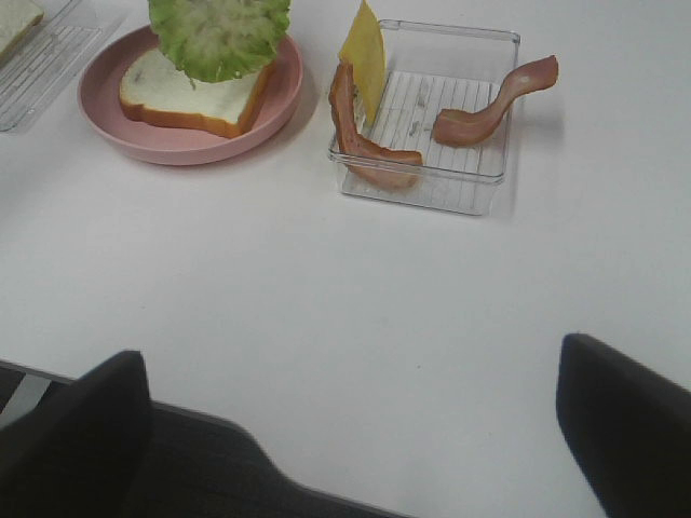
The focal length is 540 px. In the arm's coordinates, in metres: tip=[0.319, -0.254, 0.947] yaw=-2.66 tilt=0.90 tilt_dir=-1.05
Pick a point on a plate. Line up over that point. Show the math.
Plate: at (107, 134)
Going straight down, the gripper lands at: (355, 489)
Error right in the picture ≈ -0.198 m
Error up in the picture ≈ 0.271 m
Picture right, in the arm's axes = (cos(yaw), sin(yaw)) = (cos(-2.66), sin(-2.66)) = (-0.886, -0.463)
Picture up, in the arm's axes = (-sin(yaw), cos(yaw)) = (0.463, -0.886)
Move = error right × picture right + error up × picture up = -0.198 × (-0.886, -0.463) + 0.271 × (0.463, -0.886) = (0.301, -0.148) m
Target = tip + move = (0.319, -0.254) + (0.301, -0.148) = (0.620, -0.402) m
Length of the move = √(0.301² + (-0.148)²) = 0.335 m
Already lined up (within 0.02 m)? 0.335 ≥ 0.02, so no
